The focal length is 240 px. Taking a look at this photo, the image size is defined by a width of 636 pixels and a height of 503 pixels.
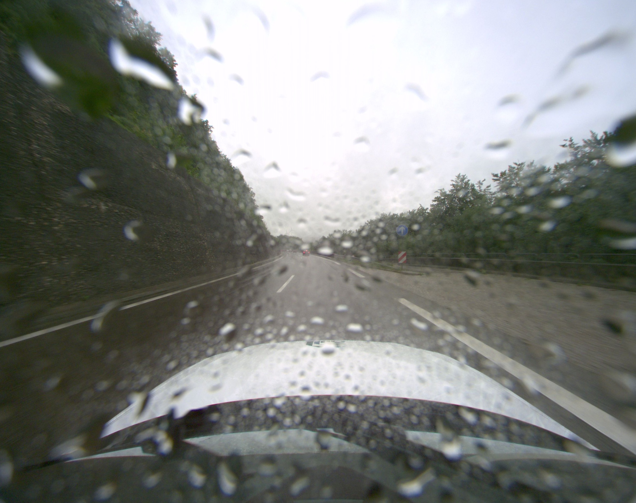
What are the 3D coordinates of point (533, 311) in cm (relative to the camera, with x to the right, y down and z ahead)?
(505, 145, 569)

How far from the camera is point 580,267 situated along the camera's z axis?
34.3 feet

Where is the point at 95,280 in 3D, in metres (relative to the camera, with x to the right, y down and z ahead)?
(-7.20, 0.96, 7.56)

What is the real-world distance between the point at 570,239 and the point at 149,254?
2318 centimetres

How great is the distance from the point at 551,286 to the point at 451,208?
1262 inches

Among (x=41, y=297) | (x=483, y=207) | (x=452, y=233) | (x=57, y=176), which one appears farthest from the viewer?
(x=452, y=233)

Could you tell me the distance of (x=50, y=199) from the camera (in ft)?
23.0

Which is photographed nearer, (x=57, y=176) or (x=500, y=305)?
(x=500, y=305)

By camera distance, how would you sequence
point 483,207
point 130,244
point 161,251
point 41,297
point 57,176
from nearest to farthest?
1. point 41,297
2. point 57,176
3. point 130,244
4. point 161,251
5. point 483,207

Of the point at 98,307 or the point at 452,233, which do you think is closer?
the point at 98,307

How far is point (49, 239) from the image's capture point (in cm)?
662

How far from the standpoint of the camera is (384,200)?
52.6 ft

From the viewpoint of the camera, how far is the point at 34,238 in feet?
20.4

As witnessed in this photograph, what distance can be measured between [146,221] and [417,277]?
602 inches

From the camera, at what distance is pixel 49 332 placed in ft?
15.6

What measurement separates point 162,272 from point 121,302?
365 cm

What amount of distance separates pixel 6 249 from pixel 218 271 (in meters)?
11.0

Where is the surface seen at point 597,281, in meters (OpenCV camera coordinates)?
(11.18, 1.26, 9.68)

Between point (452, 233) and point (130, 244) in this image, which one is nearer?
point (130, 244)

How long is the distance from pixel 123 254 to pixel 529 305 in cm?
1330

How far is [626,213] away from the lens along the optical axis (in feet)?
42.3

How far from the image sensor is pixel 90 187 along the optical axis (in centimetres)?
846

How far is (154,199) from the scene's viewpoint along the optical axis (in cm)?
1194
